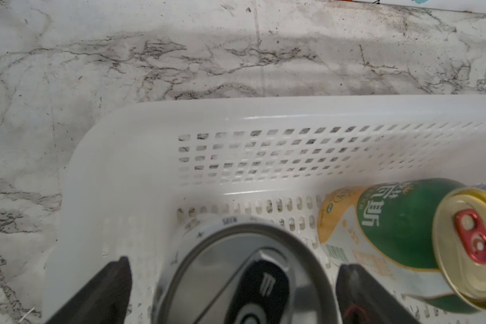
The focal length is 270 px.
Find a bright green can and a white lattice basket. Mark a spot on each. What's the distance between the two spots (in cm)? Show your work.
Bright green can: at (433, 236), depth ≈ 12.7 cm
White lattice basket: at (169, 160), depth ≈ 15.9 cm
Offset in the image plane ≈ 13.6 cm
Depth offset = 15.9 - 12.7 = 3.2 cm
Straight-line distance = sqrt(offset in the image plane^2 + depth offset^2) = sqrt(13.6^2 + 3.2^2) = 14.0 cm
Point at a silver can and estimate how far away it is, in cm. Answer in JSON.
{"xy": [243, 299], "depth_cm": 7.7}
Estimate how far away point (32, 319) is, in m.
0.184
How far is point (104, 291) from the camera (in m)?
0.082
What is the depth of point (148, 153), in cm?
14.2
